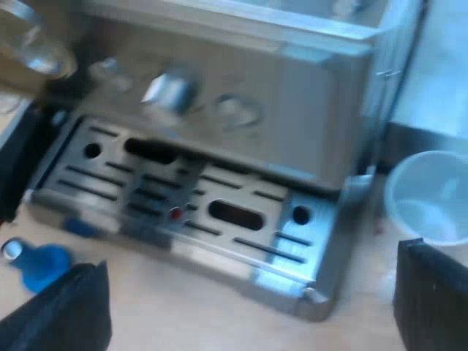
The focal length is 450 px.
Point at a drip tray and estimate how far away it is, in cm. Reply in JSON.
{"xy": [241, 219], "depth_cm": 40.8}
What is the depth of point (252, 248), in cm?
39.2
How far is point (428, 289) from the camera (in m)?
0.090
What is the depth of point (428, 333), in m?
0.091
